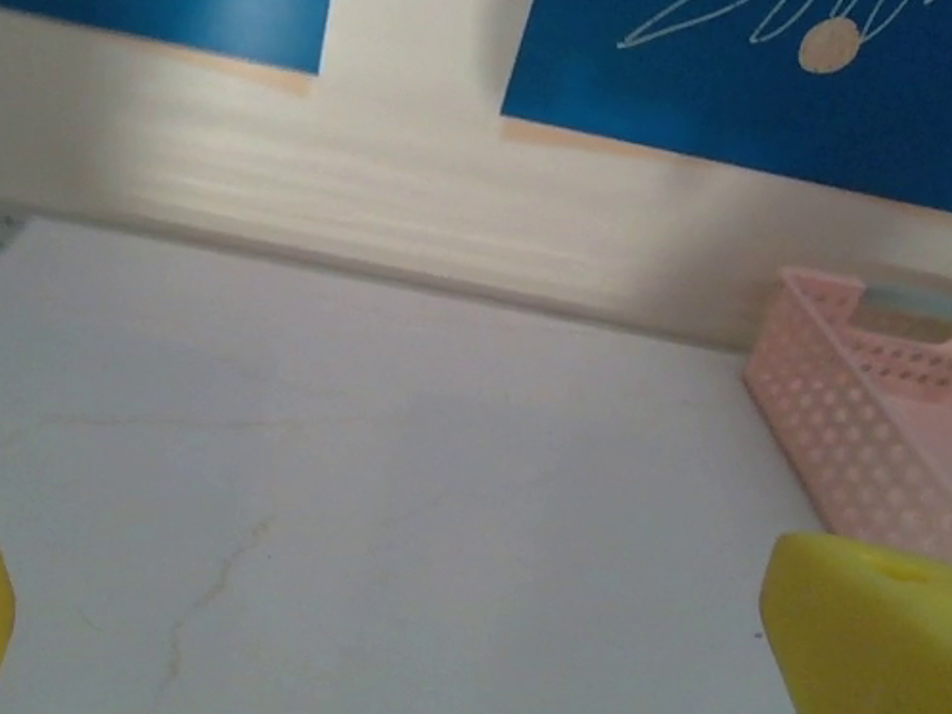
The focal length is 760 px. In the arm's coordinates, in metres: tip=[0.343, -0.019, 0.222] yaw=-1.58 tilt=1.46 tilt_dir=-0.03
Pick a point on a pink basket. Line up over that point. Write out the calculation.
Pink basket: pixel (876, 414)
Spot straight below the gripper: below the picture
Error right in the picture ≈ 0.287 m
Error up in the picture ≈ 0.235 m
Picture right, in the arm's axes = (cos(yaw), sin(yaw)) = (cos(-1.58), sin(-1.58)) = (-0.009, -1.000)
Picture up, in the arm's axes = (-sin(yaw), cos(yaw)) = (1.000, -0.009)
Move = error right · picture right + error up · picture up = 0.287 · (-0.009, -1.000) + 0.235 · (1.000, -0.009) = (0.232, -0.289) m
New position = tip + move = (0.343, -0.019) + (0.232, -0.289) = (0.575, -0.308) m
Distance to move = √(0.232² + (-0.289)²) = 0.371 m
Lined up already (within 0.02 m)? 0.371 ≥ 0.02, so no
